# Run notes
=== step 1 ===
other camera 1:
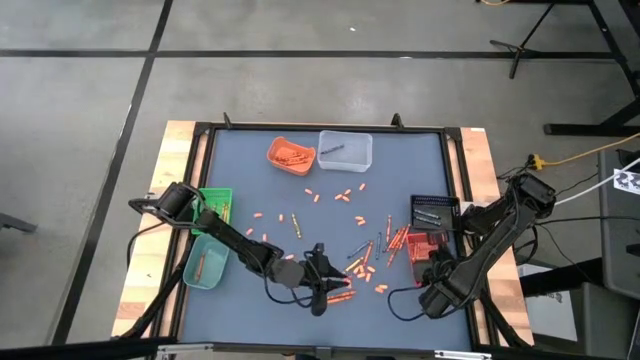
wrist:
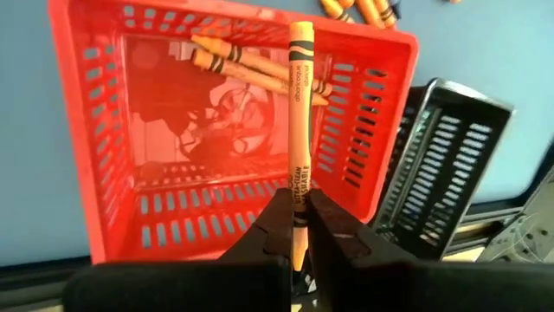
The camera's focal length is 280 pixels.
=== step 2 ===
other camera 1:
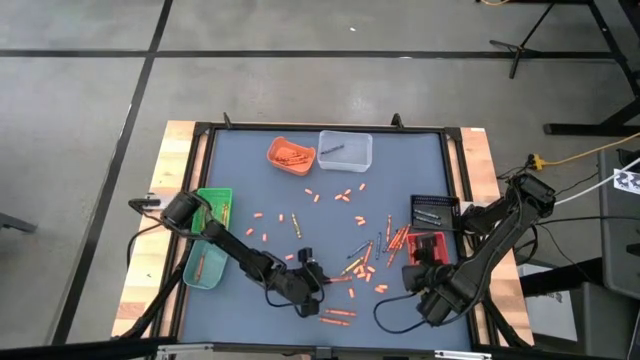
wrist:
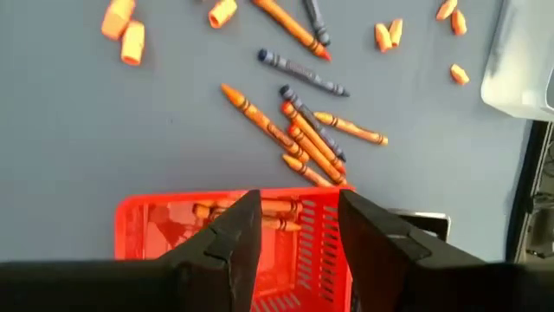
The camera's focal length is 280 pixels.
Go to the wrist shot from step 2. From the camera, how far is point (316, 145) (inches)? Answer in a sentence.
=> Measured from the camera, point (316, 145) is 9.4 inches away.
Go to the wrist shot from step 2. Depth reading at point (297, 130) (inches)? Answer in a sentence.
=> The camera is separated from point (297, 130) by 9.0 inches.
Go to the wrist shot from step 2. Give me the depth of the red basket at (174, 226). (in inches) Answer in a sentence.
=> The estimated depth of the red basket at (174, 226) from the camera is 7.7 inches.
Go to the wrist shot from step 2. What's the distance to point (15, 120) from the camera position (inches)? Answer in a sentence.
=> From where the picture was taken, point (15, 120) is about 5.9 inches away.
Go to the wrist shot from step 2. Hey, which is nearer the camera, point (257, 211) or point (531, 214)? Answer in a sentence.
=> For point (257, 211) versus point (531, 214), closer to the camera is point (257, 211).
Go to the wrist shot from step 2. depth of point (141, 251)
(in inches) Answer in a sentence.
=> The depth of point (141, 251) is 7.1 inches.
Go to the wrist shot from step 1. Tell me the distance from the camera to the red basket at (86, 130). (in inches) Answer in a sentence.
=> The distance from the camera to the red basket at (86, 130) comes out to 3.6 inches.
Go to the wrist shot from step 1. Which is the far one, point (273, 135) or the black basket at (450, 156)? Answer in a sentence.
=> Of point (273, 135) and the black basket at (450, 156), the more distant from the viewpoint is the black basket at (450, 156).
